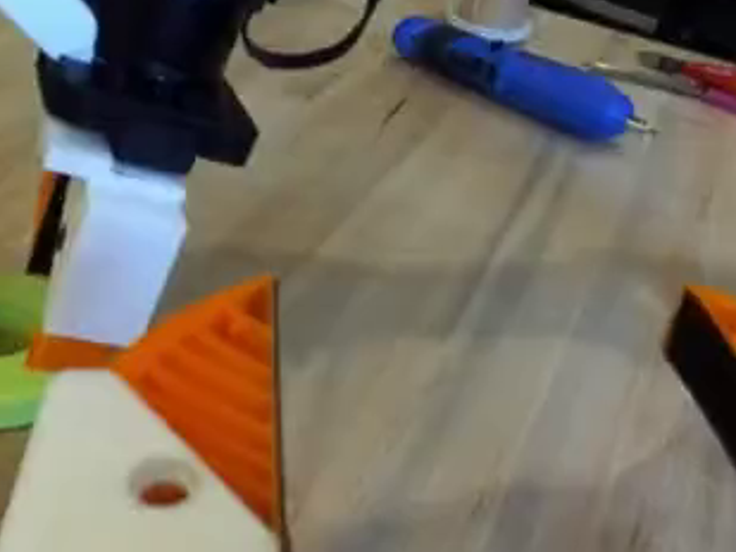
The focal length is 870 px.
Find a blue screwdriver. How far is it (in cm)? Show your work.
Position in the image: (553, 91)
Edges: (397, 30), (649, 131)
Size in the image = √((649 − 397)² + (131 − 30)²) = 271 px
True size ≈ 21.8 cm
Distance from the camera = focal length × true size ÷ size in the image = 870 × 21.8 ÷ 271 = 70.0 cm
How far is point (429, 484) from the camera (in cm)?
37.1
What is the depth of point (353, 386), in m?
0.412
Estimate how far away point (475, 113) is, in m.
0.680
